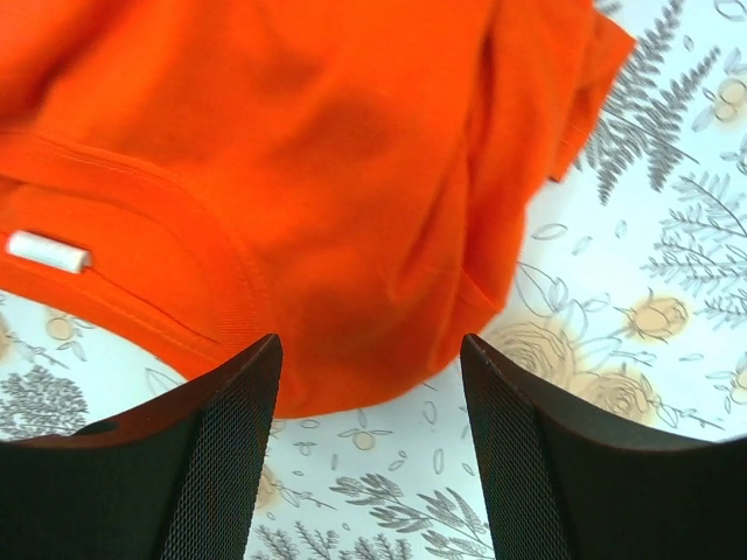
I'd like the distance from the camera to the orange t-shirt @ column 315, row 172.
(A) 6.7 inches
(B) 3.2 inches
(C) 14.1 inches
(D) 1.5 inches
(A)
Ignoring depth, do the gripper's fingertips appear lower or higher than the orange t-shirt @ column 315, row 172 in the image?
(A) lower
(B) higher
(A)
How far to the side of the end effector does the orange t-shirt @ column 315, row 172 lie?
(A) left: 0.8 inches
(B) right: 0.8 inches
(A)
